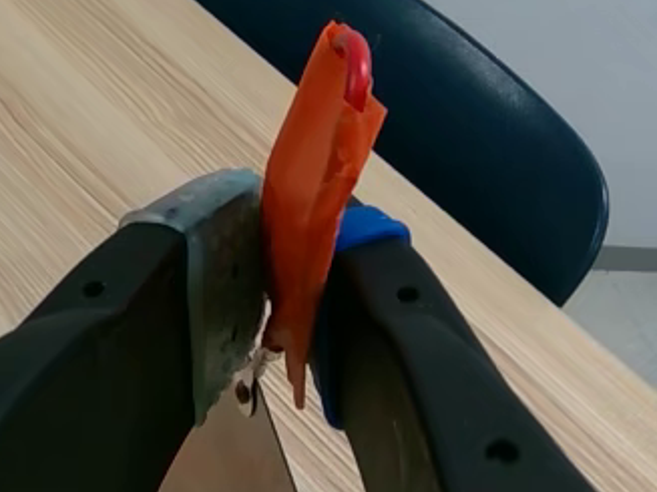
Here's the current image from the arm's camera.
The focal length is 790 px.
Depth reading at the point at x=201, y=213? approximately 107 mm
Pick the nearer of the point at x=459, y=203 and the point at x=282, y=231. the point at x=282, y=231
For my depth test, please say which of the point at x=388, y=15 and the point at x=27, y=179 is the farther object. the point at x=388, y=15
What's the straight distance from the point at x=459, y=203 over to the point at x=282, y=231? approximately 541 mm
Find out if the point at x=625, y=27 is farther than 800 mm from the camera yes
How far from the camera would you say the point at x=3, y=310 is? approximately 429 mm
